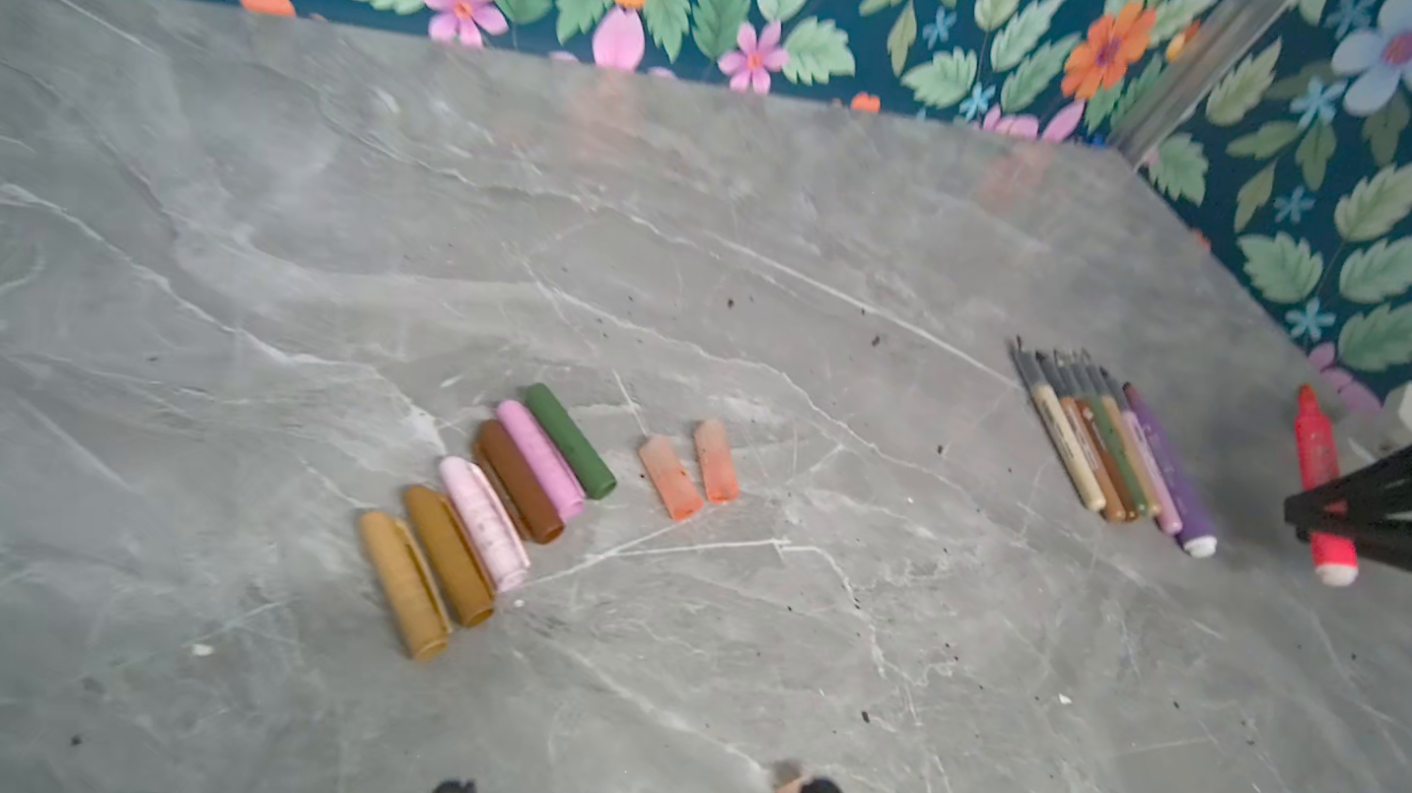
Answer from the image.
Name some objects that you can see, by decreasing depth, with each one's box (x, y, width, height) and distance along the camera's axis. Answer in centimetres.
1. purple marker: [1124, 383, 94, 175]; 38.2 cm
2. orange eraser: [694, 420, 47, 82]; 32.3 cm
3. orange eraser: [639, 435, 65, 86]; 30.2 cm
4. green crayon: [523, 384, 94, 115]; 28.8 cm
5. light pink chalk stick: [441, 456, 89, 136]; 26.3 cm

